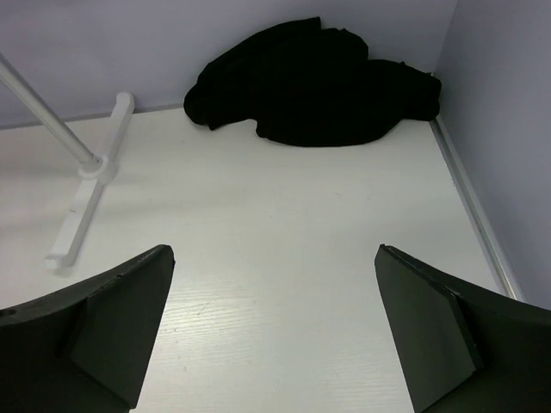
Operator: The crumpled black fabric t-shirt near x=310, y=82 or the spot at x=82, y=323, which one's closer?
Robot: The spot at x=82, y=323 is closer.
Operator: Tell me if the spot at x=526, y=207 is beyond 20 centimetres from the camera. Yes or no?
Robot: Yes.
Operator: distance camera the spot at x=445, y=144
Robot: Estimated at 56.7 centimetres.
